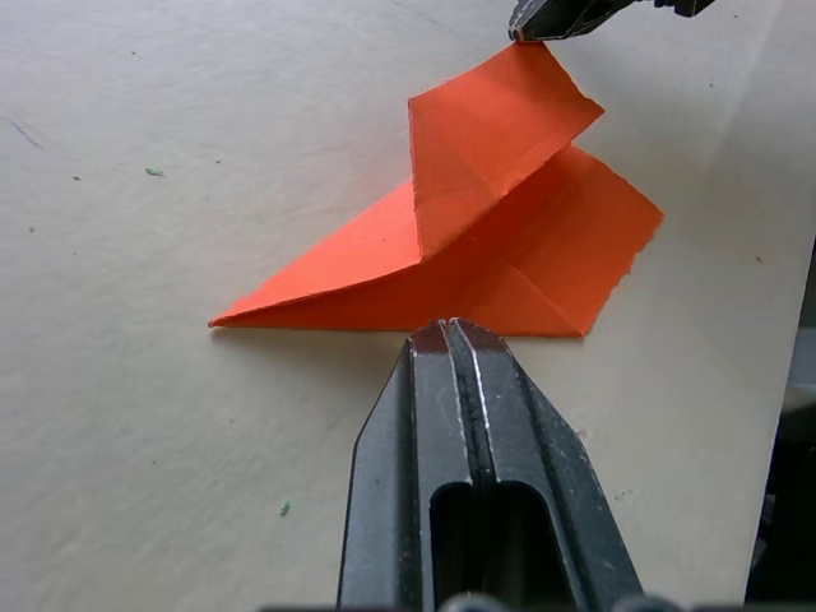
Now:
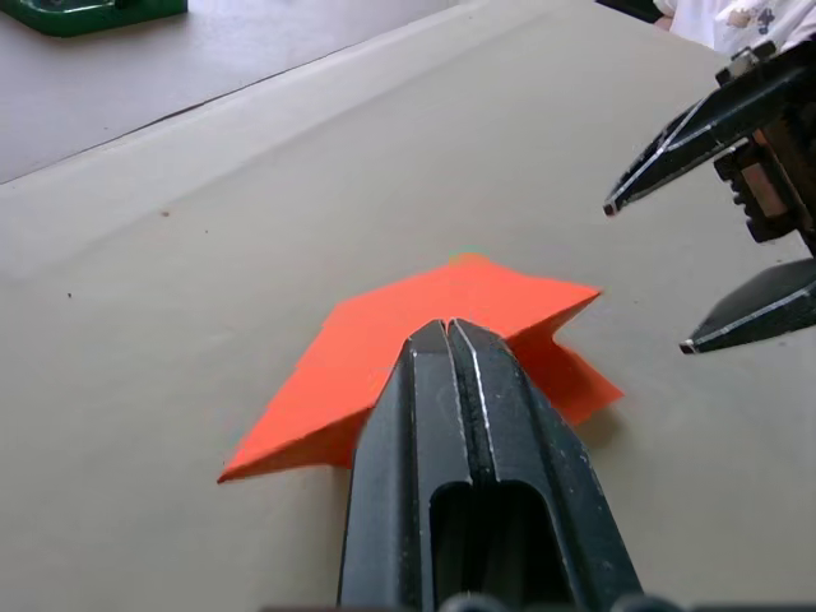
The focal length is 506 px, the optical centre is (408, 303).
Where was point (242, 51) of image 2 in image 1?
out of view
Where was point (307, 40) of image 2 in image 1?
out of view
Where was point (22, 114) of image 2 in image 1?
out of view
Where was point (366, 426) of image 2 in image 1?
on the gripper
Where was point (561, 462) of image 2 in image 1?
on the gripper
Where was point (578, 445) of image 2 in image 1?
on the gripper
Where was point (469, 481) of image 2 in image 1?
on the gripper
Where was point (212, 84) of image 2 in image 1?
out of view
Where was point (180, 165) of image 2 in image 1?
out of view
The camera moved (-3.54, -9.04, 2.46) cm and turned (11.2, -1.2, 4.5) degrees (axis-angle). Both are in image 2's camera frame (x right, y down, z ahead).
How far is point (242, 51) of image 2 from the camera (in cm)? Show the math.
Same point in image 1: out of view, so can't triangulate
Estimated depth ~ 33.3 cm
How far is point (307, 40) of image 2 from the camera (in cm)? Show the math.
Same point in image 1: out of view, so can't triangulate
Estimated depth ~ 36.4 cm
